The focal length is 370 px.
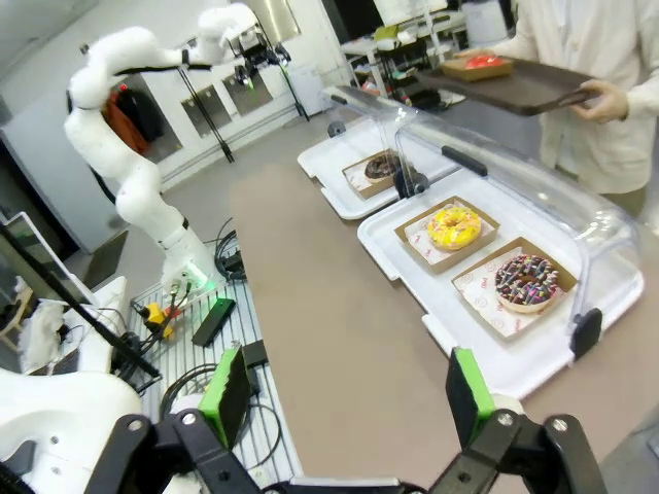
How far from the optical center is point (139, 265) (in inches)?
115.74

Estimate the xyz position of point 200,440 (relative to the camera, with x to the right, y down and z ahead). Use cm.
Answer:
(-3.8, 5.4, 9.6)

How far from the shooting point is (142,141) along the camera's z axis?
3500mm

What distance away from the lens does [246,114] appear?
154.86 inches

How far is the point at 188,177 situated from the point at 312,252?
147.94 inches

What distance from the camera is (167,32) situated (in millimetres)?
3091

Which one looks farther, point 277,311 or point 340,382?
point 277,311

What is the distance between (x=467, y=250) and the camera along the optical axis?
22.73 inches

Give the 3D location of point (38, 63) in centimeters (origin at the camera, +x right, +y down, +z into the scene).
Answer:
(-306.8, -202.5, 265.4)

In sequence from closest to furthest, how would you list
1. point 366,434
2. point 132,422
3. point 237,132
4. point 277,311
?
point 132,422
point 366,434
point 277,311
point 237,132

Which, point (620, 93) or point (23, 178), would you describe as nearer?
point (620, 93)

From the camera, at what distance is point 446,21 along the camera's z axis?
2.76m

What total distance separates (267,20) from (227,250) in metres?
3.43

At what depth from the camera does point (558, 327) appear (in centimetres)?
42.2

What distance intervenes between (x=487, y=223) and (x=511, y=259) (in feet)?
0.36

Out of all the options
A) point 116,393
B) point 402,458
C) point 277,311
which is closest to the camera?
point 116,393

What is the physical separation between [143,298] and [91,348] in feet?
0.83

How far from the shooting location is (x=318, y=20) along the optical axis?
3627mm

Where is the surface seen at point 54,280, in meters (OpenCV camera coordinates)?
(-0.510, 0.045, 0.555)

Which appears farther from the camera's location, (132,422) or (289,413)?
(289,413)

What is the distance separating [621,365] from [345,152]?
2.910 feet

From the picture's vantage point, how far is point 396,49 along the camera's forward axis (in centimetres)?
271.1

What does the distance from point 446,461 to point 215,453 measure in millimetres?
380
